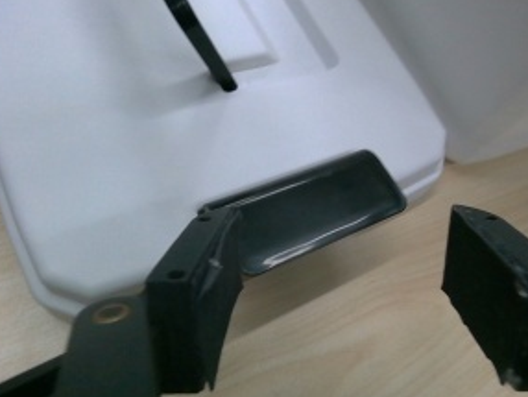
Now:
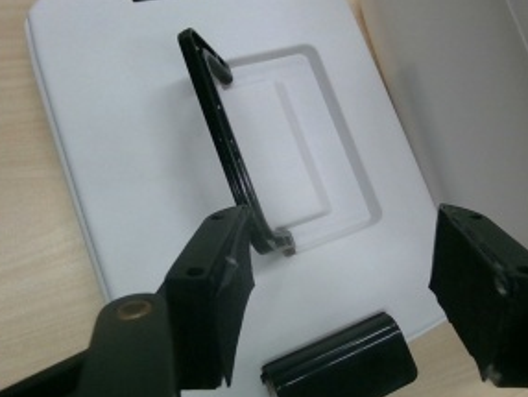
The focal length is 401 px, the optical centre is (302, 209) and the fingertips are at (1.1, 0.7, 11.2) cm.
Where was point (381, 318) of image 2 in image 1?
[354, 150]
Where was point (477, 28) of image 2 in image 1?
out of view
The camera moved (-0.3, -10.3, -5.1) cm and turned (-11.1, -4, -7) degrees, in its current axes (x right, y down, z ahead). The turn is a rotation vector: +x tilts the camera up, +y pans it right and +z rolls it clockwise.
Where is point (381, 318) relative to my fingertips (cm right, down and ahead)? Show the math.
Same point in image 1: (354, 150)
Lens distortion: small
Without the rotation = (354, 150) rotated by (11.1, 4, 7) degrees = (398, 75)
Disparity in y = 75 − 318 = -243 px
Pixels from centre = 75 − 209 = -134 px
Depth = (focal length × move down − pixels from centre × move ahead) / disparity = (401 × (-10.3) − (-134) × (-5.1)) / (-243) = (-4130.3 − 683.4) / (-243) = -4813.7 / (-243) = 19.8 cm
Right of the camera = (x − centre x) × depth / focal length = (381 − 302) × 19.8 / 401 = 3.9 cm
Down from the camera = (y − centre y) × depth / focal length = (318 − 209) × 19.8 / 401 = 5.4 cm
Offset = (right, down, depth) − fingertips = (3.9, 5.4, 19.8) − (1.1, 0.7, 11.2) = (2.8, 4.7, 8.6) cm
Between the fingers? no
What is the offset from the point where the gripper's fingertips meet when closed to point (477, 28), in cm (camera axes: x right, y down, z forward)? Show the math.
Same point in image 1: out of view, so can't triangulate
Estimated depth ≈ 16.8 cm
Right of the camera = (x − centre x) × depth / focal length = (477 − 302) × 16.8 / 401 = 7.3 cm
Down from the camera = (y − centre y) × depth / focal length = (28 − 209) × 16.8 / 401 = -7.6 cm
Offset = (right, down, depth) − fingertips = (7.3, -7.6, 16.8) − (1.1, 0.7, 11.2) = (6.2, -8.3, 5.6) cm
Between the fingers? no
